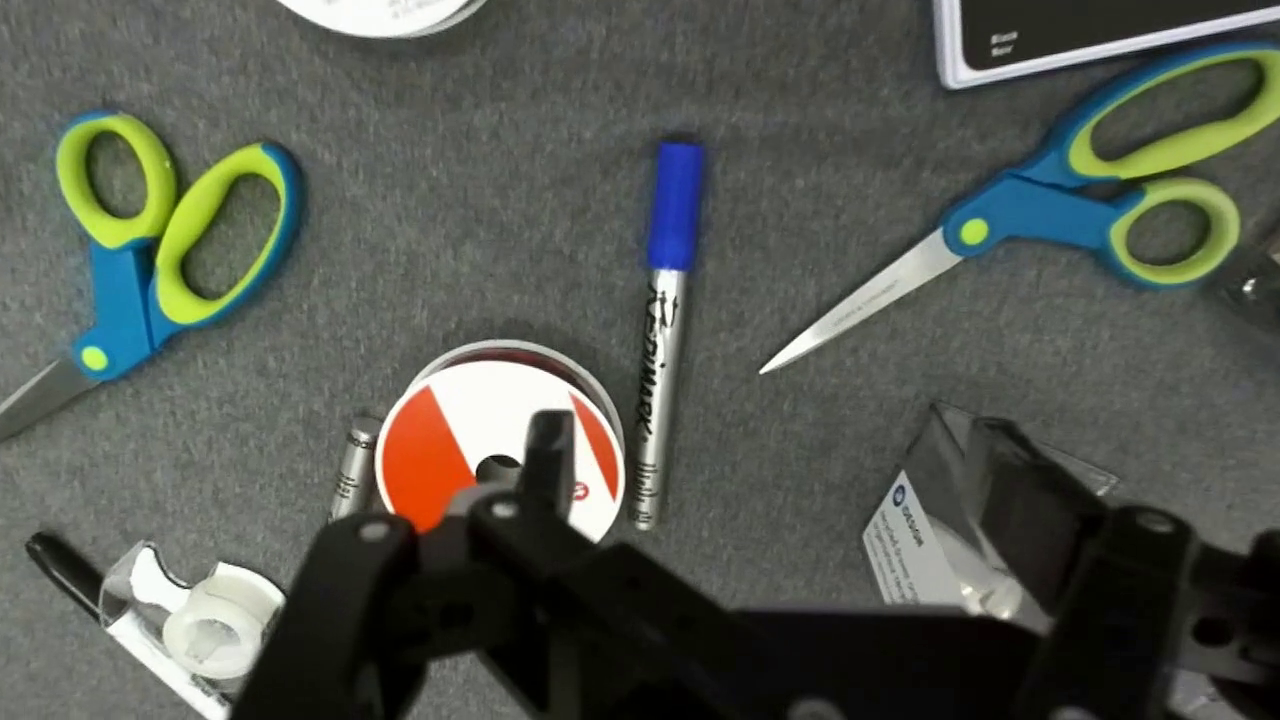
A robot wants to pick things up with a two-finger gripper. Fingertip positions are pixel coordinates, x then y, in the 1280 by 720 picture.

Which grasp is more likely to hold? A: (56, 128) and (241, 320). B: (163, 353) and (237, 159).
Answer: A

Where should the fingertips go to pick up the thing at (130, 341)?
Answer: [[54, 132], [246, 318]]

